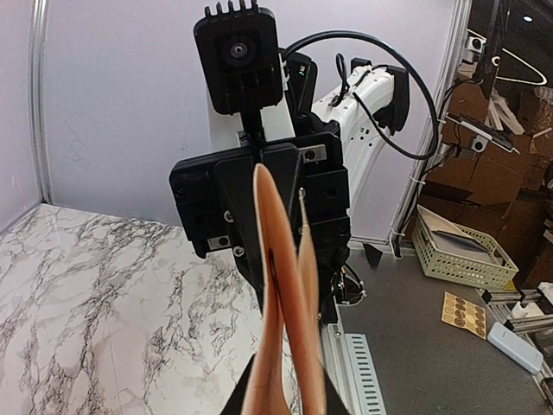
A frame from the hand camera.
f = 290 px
- Tell me how much more distant point 102,303 is than point 235,201.
- ~291 millimeters
- Please give distance of point 235,201 from point 102,303.
- ~436 millimeters
- Check: point 95,15 nearer than 300 millimeters to camera? (yes/no)
- No
- When you look at this photo, can you tell me which of the two, point 435,181 or point 209,198, is positioned farther away from the camera that took it?
- Point 435,181
- For the log: distance between point 209,198 and point 435,181?
- ~2077 millimeters
- What's the distance from my viewpoint to point 188,70?
- ~573 millimeters
